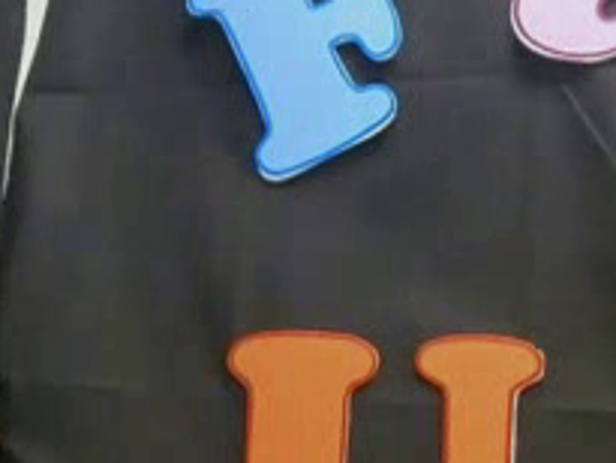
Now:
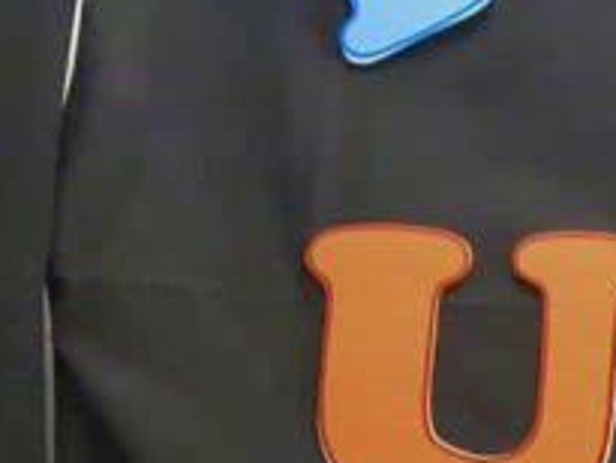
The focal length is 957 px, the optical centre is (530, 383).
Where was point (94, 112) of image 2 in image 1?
[29, 224]
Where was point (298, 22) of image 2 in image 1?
[216, 140]
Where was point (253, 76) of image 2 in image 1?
[176, 191]
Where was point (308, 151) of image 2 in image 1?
[227, 262]
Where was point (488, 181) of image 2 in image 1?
[391, 289]
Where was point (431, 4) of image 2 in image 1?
[337, 124]
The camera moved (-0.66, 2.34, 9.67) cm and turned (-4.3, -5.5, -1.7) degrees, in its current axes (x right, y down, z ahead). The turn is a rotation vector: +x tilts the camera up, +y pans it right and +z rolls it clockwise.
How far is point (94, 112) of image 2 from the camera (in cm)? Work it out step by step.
In image 1: (29, 224)
Lens distortion: too large to triangulate
Estimated depth ≈ 86.2 cm
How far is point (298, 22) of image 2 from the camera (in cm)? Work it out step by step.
In image 1: (216, 140)
Lens distortion: too large to triangulate
Estimated depth ≈ 84.2 cm
